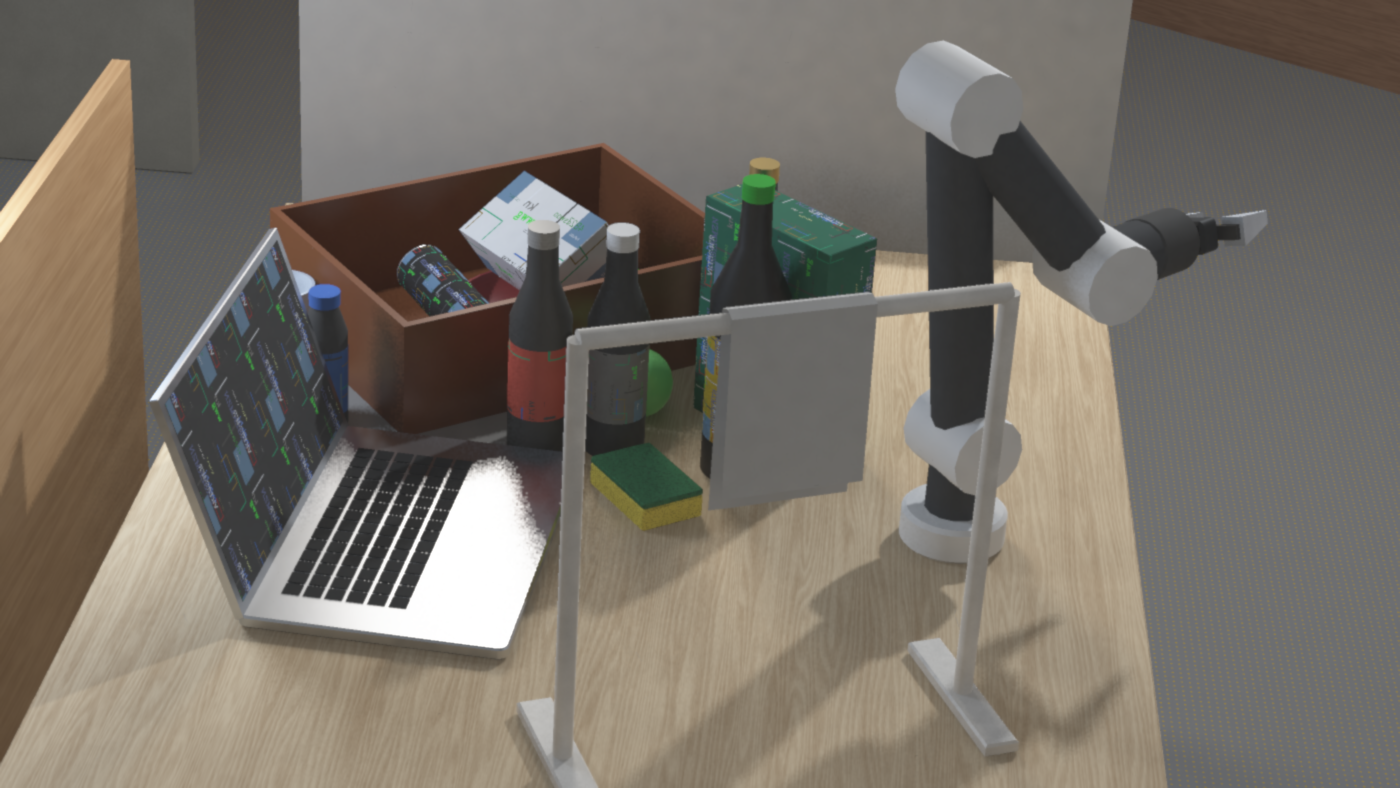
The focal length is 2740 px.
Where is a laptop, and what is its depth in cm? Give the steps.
Position in the image: (345, 492)
Edge pixels: (176, 362), (518, 629)
Size in the image = √((518 − 176)² + (629 − 362)²) = 434 px
Actual size ≈ 36.8 cm
Depth = focal length × actual size ÷ size in the image = 2740 × 36.8 ÷ 434 = 232.3 cm
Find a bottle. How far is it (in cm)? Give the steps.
Position in the image: (538, 346)
Edge pixels: (537, 448), (543, 220)
Size in the image = √((543 − 537)² + (448 − 220)²) = 228 px
Actual size ≈ 22.8 cm
Depth = focal length × actual size ÷ size in the image = 2740 × 22.8 ÷ 228 = 274.0 cm
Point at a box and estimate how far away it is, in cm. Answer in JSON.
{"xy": [509, 233], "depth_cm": 280.5}
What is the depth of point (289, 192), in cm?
484.2
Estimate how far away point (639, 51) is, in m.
3.153
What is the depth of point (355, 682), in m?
2.287
